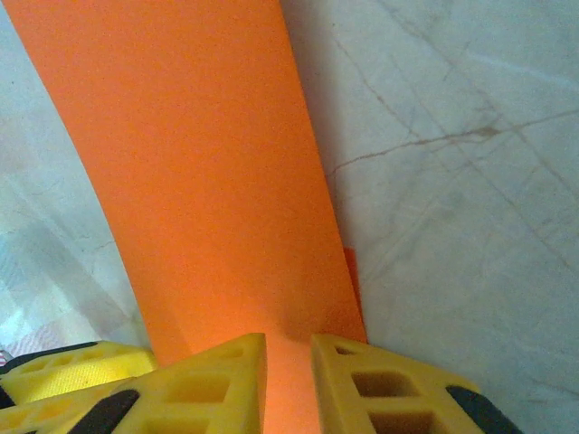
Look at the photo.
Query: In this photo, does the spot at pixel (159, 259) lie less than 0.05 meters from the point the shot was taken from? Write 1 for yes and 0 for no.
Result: 0
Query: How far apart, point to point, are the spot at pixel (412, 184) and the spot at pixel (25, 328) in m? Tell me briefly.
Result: 0.409 meters
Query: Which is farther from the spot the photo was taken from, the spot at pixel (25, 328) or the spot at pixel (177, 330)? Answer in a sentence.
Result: The spot at pixel (25, 328) is farther.
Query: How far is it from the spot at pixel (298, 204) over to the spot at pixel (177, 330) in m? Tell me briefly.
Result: About 0.086 meters apart.
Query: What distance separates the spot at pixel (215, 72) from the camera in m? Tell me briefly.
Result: Roughly 0.075 meters from the viewpoint.
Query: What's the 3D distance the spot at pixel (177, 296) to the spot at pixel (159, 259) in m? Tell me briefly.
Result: Around 0.014 meters, point to point.
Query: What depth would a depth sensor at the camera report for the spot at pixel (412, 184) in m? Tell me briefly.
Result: Depth: 0.061 meters.
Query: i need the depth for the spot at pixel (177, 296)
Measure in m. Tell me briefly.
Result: 0.123 meters or so.
